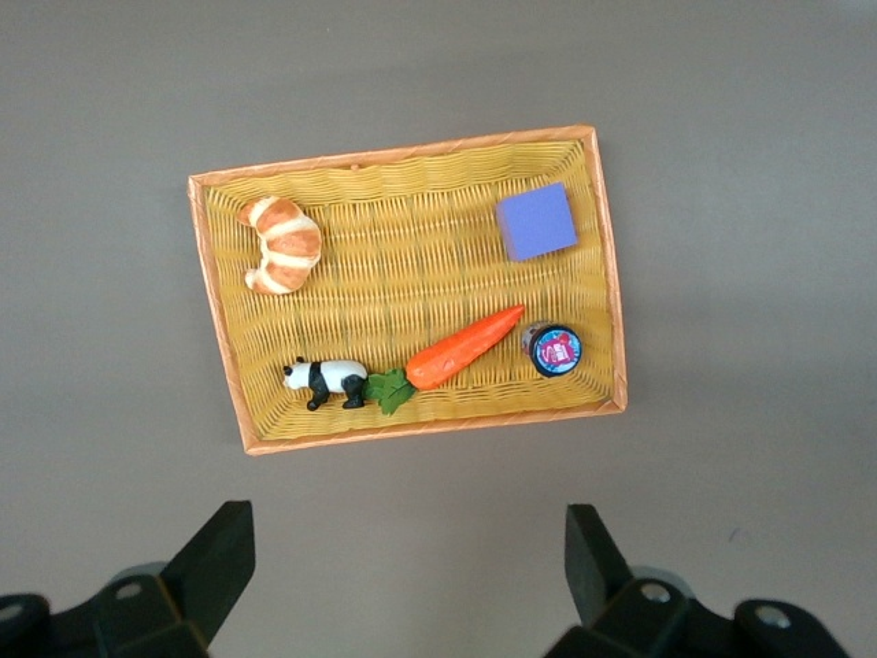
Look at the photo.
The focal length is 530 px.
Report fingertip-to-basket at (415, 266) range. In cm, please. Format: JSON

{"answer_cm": 43.5}

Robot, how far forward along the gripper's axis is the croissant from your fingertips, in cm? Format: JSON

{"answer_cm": 37.3}

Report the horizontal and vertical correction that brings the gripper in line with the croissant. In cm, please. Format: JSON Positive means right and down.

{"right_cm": -14.1, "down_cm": -12.5}

